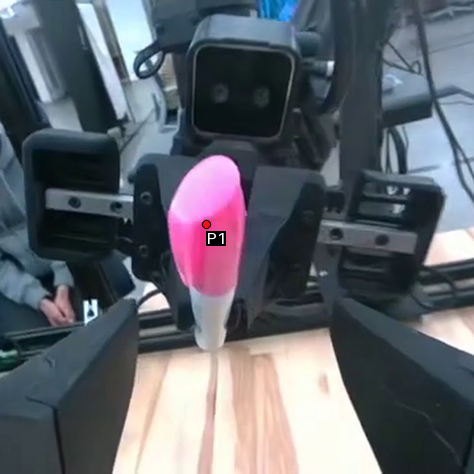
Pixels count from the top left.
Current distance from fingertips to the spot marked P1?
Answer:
38 millimeters.
